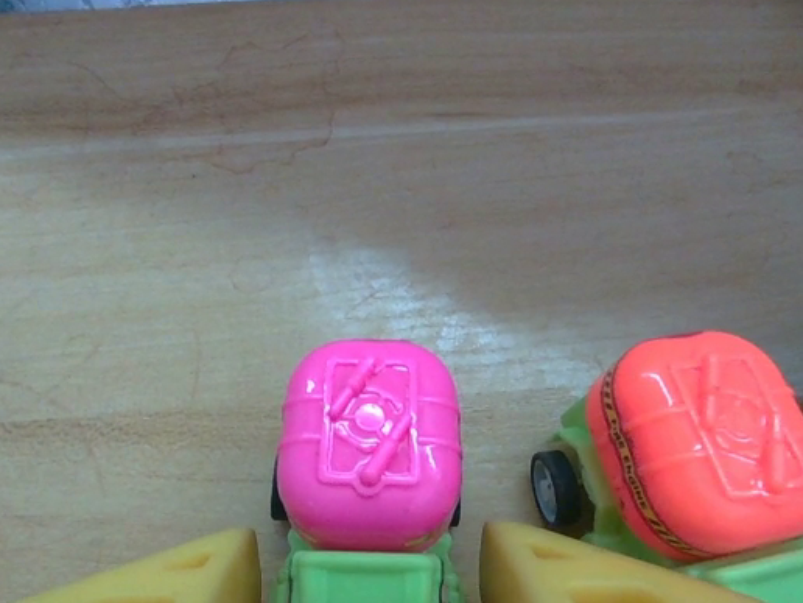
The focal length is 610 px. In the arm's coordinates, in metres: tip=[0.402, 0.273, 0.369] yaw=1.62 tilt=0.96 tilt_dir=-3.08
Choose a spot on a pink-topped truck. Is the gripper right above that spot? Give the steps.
Pink-topped truck: at (369, 463)
Going straight down, the gripper lands at: (369, 553)
Error right in the image: about 0.000 m
Error up in the image: about 0.008 m
Image right, in the arm's axes = (cos(yaw), sin(yaw)) = (cos(1.62), sin(1.62)) = (-0.049, 0.999)
Image up, in the arm's axes = (-sin(yaw), cos(yaw)) = (-0.999, -0.049)
Move = error right * image right + error up * image up = 0.000 * (-0.049, 0.999) + 0.008 * (-0.999, -0.049) = (-0.008, 0.000) m
Target = tip + move = (0.402, 0.273) + (-0.008, 0.000) = (0.394, 0.273) m
Distance to move = sqrt((-0.008)^2 + 0.000^2) = 0.008 m
Lined up (within 0.02 m)? 0.008 < 0.02, so yes
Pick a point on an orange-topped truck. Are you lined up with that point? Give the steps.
Orange-topped truck: at (711, 440)
Going straight down, the gripper lands at: (369, 553)
Error right in the image: about 0.045 m
Error up in the image: about 0.010 m
Image right, in the arm's axes = (cos(yaw), sin(yaw)) = (cos(1.62), sin(1.62)) = (-0.049, 0.999)
Image up, in the arm's axes = (-sin(yaw), cos(yaw)) = (-0.999, -0.049)
Move = error right * image right + error up * image up = 0.045 * (-0.049, 0.999) + 0.010 * (-0.999, -0.049) = (-0.012, 0.044) m
Target = tip + move = (0.402, 0.273) + (-0.012, 0.044) = (0.390, 0.317) m
Distance to move = sqrt((-0.012)^2 + 0.044^2) = 0.046 m
Lined up (within 0.02 m)? 0.046 >= 0.02, so no
